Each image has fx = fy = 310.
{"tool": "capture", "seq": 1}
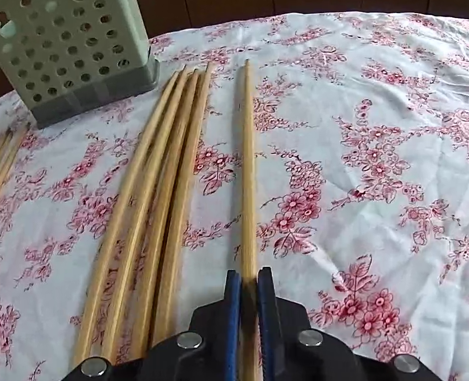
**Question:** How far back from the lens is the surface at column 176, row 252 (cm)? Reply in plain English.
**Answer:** From the lens, the surface at column 176, row 252 is about 14.1 centimetres away.

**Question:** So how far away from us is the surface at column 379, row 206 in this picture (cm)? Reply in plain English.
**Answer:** The camera's distance to the surface at column 379, row 206 comes out to 13.9 centimetres.

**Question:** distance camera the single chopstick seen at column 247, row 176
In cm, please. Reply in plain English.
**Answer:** The photo places the single chopstick seen at column 247, row 176 at a depth of 16.2 centimetres.

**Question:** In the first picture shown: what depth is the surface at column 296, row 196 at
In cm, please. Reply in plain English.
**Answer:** The depth of the surface at column 296, row 196 is 15.2 centimetres.

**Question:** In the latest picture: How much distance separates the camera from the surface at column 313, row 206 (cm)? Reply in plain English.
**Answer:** Measured from the camera, the surface at column 313, row 206 is 14.7 centimetres away.

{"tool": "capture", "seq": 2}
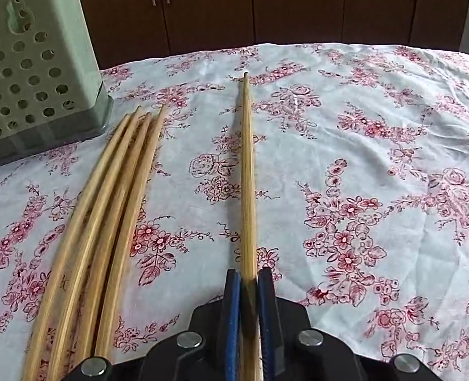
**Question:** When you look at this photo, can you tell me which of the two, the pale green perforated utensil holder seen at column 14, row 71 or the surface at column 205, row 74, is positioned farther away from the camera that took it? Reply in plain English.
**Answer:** From the camera's viewpoint, the farther of the pale green perforated utensil holder seen at column 14, row 71 and the surface at column 205, row 74 is the surface at column 205, row 74.

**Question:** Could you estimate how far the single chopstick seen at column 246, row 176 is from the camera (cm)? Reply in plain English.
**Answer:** From the lens, the single chopstick seen at column 246, row 176 is about 16.8 centimetres away.

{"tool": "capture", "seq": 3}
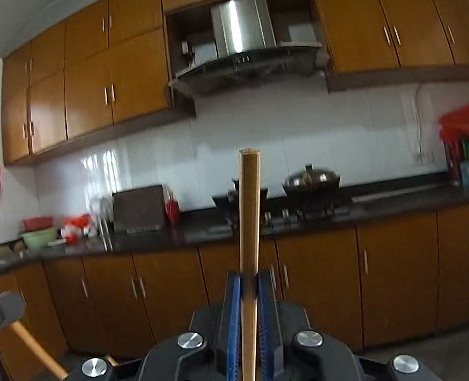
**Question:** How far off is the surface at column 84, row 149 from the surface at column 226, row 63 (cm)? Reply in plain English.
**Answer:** The Euclidean distance from the surface at column 226, row 63 to the surface at column 84, row 149 measures 136.6 centimetres.

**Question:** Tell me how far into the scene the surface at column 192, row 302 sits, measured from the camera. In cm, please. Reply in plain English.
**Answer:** Looking through the camera, the surface at column 192, row 302 is about 148.0 centimetres away.

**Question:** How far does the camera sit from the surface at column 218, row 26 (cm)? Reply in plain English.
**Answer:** By my estimate, the surface at column 218, row 26 is 163.7 centimetres from the camera.

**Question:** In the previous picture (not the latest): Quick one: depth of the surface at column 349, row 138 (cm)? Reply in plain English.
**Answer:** The distance from the camera to the surface at column 349, row 138 is 19.1 centimetres.

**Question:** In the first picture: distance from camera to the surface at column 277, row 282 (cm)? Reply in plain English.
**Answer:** The camera's distance to the surface at column 277, row 282 comes out to 12.6 centimetres.

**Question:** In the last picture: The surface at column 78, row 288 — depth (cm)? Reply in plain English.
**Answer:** By my estimate, the surface at column 78, row 288 is 164.3 centimetres from the camera.

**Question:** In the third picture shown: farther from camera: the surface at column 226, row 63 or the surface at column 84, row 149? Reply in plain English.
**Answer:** Of the surface at column 226, row 63 and the surface at column 84, row 149, the one farther from the camera is the surface at column 84, row 149.

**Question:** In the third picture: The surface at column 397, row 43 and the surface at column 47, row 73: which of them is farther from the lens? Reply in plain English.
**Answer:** For the surface at column 397, row 43 versus the surface at column 47, row 73, the deeper object is the surface at column 47, row 73.

